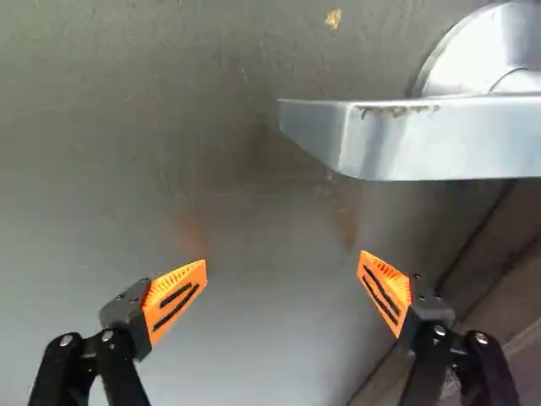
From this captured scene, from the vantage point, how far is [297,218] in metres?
0.158

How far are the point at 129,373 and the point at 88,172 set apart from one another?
115mm

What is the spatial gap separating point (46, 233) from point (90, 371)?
0.104 metres

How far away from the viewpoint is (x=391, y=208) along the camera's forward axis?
0.164 metres

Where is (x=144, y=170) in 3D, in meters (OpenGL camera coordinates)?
(-0.085, 0.026, -0.127)

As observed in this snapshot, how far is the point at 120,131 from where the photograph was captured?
0.116 metres

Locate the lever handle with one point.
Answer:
(423, 139)

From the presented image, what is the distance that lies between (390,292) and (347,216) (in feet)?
0.200

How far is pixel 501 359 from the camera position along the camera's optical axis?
8.7 centimetres

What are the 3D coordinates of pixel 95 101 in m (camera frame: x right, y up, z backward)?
(-0.099, 0.060, -0.107)

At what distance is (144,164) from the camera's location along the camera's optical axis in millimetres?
126

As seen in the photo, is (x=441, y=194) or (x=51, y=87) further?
(x=441, y=194)

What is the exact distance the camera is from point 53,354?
0.087 metres

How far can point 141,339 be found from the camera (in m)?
0.105

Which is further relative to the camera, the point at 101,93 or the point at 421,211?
the point at 421,211

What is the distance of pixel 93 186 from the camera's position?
0.420 feet

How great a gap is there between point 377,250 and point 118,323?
0.188m
